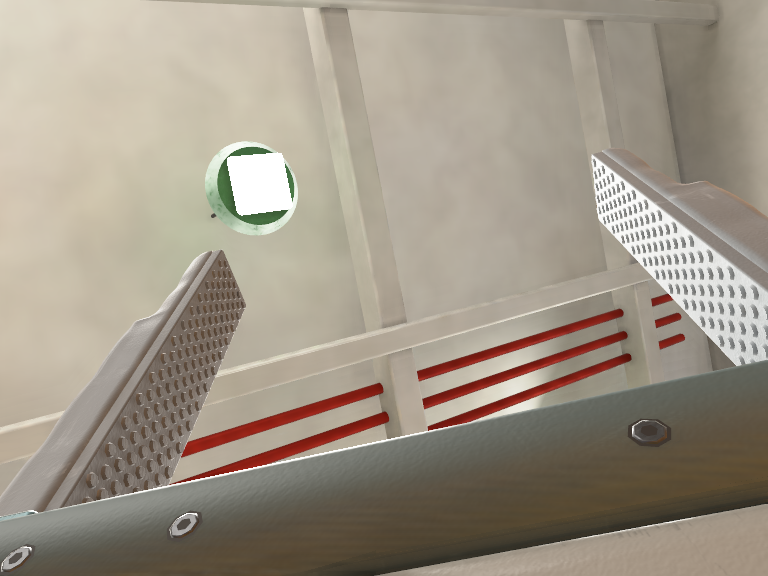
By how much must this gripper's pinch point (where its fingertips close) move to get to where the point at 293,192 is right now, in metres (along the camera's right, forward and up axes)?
(-0.434, 2.578, 0.430)

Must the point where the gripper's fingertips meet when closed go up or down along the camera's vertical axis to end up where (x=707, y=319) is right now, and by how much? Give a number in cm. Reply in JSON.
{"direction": "down", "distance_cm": 2.6}

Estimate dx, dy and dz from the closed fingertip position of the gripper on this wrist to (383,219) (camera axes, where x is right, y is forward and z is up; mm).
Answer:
(-11, 3267, 383)

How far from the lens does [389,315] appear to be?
11.349ft

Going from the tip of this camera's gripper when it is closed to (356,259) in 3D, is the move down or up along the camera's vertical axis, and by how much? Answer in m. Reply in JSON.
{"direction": "up", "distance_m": 0.152}

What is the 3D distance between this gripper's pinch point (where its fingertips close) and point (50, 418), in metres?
2.792

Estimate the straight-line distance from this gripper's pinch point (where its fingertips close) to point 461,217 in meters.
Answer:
4.233

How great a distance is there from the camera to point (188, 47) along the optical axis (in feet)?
11.400

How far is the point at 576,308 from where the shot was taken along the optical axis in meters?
4.894

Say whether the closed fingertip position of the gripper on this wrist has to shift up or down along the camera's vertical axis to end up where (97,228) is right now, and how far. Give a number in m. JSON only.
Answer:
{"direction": "up", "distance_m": 0.302}

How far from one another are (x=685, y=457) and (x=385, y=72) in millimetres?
4331

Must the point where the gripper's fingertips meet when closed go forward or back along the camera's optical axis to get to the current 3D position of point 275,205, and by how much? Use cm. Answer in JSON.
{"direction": "forward", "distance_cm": 245.8}

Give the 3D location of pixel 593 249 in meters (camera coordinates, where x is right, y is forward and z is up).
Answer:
(1.779, 5.029, 0.327)

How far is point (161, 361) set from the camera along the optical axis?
15.0 cm

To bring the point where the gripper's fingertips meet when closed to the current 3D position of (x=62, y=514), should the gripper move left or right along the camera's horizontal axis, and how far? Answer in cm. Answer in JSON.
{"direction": "left", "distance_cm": 5.4}

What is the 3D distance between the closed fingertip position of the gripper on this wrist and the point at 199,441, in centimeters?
310.1

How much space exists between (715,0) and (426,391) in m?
4.186

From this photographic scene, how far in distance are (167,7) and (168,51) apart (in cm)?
25.9

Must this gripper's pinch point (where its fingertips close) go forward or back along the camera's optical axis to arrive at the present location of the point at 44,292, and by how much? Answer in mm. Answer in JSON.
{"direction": "forward", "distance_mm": 2846}

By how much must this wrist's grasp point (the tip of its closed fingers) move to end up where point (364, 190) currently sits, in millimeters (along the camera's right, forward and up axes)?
(-121, 3216, 545)
